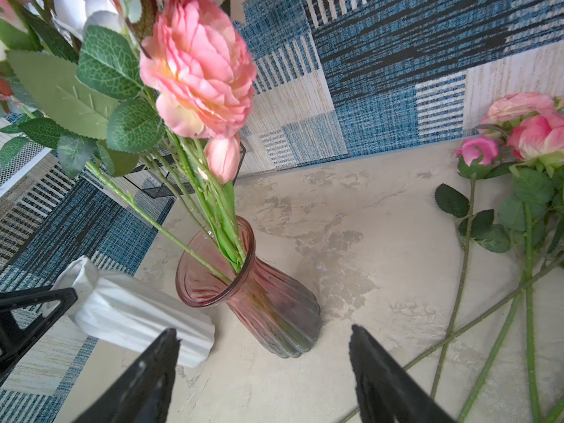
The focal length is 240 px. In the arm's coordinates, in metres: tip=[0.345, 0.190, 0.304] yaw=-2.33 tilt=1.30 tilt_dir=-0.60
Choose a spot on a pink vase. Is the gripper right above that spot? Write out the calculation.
Pink vase: pixel (263, 330)
Where the gripper would land: (381, 421)
Error right in the picture ≈ -0.098 m
Error up in the picture ≈ 0.078 m
Picture right, in the arm's axes = (cos(yaw), sin(yaw)) = (cos(-2.33), sin(-2.33)) = (-0.688, -0.725)
Picture up, in the arm's axes = (-sin(yaw), cos(yaw)) = (0.725, -0.688)
Move = error right × picture right + error up × picture up = -0.098 × (-0.688, -0.725) + 0.078 × (0.725, -0.688) = (0.124, 0.017) m
Goal = tip + move = (0.345, 0.190) + (0.124, 0.017) = (0.469, 0.207) m
Length of the move = √(0.124² + 0.017²) = 0.125 m
Lined up (within 0.02 m)? 0.125 ≥ 0.02, so no
